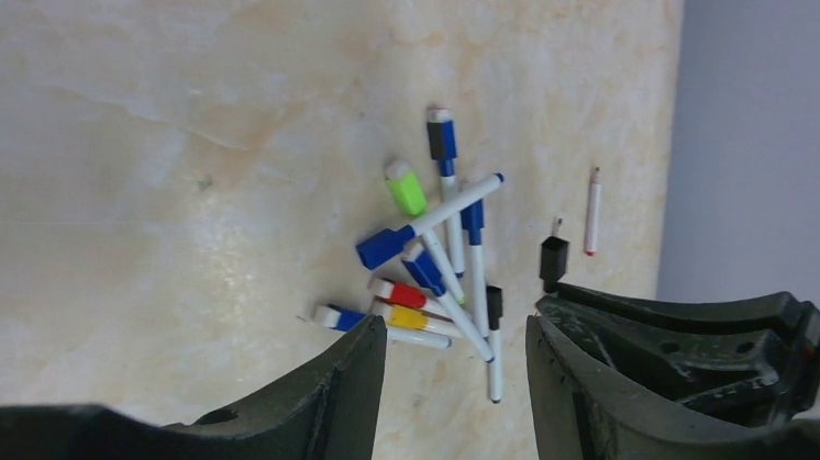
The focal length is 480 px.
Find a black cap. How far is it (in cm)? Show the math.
Location: (492, 291)
Edge pixels: (493, 285), (496, 329)
Apparent span = √((496 − 493)² + (329 − 285)²) = 44 px
Actual span ≈ 3.5 cm
Depth = focal length × actual span ÷ apparent span = 480 × 3.5 ÷ 44 = 38.2 cm
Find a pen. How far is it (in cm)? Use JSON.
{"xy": [416, 257], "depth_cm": 28.4}
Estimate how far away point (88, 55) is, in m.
0.161
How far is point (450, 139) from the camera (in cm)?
28.3
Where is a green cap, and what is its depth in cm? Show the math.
Location: (402, 181)
Edge pixels: (392, 163), (419, 215)
Apparent span = √((419 − 392)² + (215 − 163)²) = 59 px
Actual span ≈ 3.4 cm
Depth = focal length × actual span ÷ apparent span = 480 × 3.4 ÷ 59 = 27.7 cm
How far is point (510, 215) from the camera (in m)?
0.365
